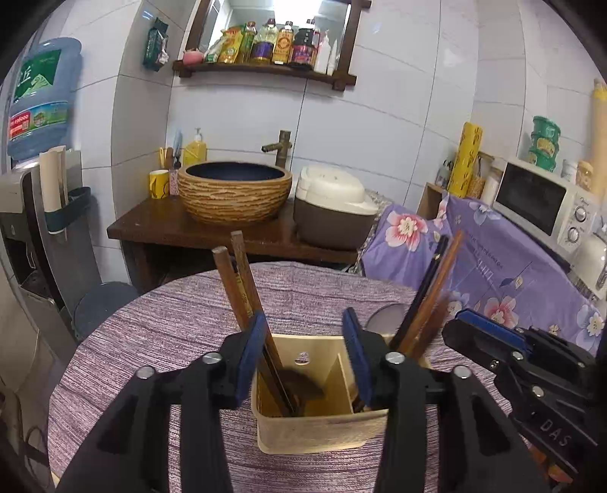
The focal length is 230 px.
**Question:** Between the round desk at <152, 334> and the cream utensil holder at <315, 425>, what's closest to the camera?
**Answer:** the cream utensil holder

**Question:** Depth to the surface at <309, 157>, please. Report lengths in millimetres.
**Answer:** 959mm

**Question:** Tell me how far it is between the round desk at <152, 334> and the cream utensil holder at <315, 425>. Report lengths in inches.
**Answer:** 11.8in

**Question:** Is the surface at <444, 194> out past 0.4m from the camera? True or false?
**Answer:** true

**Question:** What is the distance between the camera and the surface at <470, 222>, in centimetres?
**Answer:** 74.5cm

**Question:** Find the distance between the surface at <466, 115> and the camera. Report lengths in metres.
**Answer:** 0.855m

